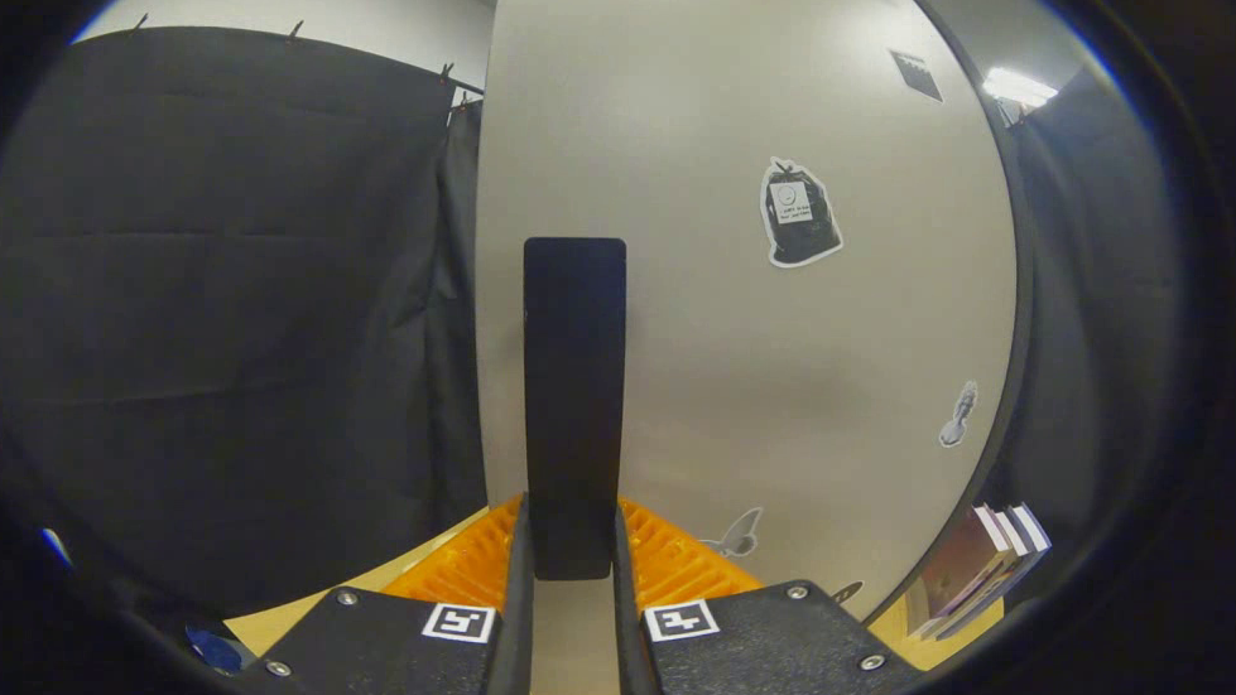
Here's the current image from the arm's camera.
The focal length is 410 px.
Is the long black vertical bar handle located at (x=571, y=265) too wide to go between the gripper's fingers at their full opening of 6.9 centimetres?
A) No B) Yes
A)
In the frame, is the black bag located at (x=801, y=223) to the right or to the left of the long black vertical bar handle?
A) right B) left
A)
